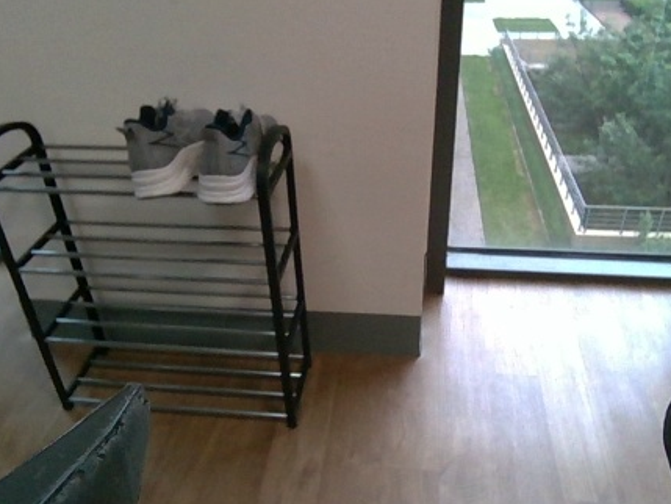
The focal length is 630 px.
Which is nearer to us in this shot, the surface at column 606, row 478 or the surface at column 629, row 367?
The surface at column 606, row 478.
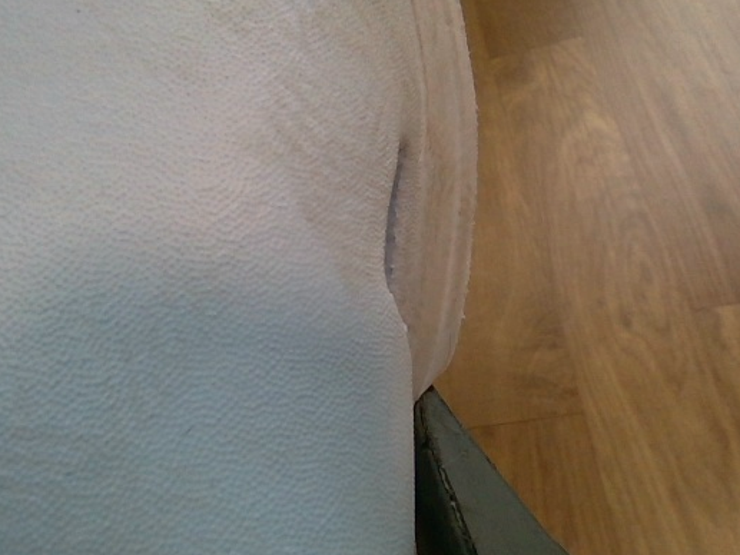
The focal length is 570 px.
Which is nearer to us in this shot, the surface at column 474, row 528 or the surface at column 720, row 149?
The surface at column 474, row 528.
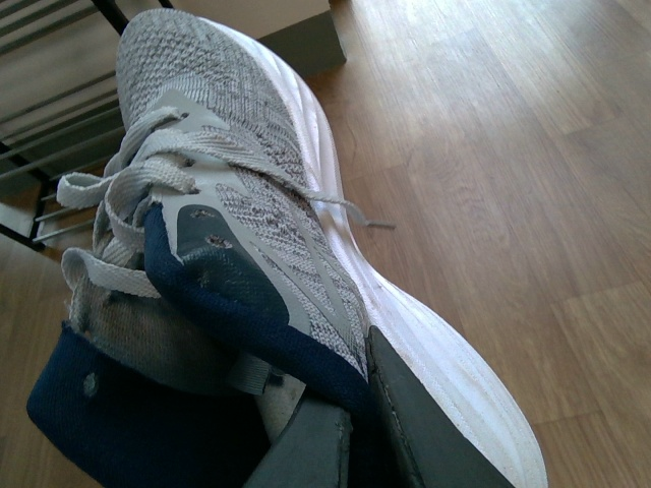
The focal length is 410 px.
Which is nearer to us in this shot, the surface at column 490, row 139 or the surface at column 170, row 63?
The surface at column 170, row 63.
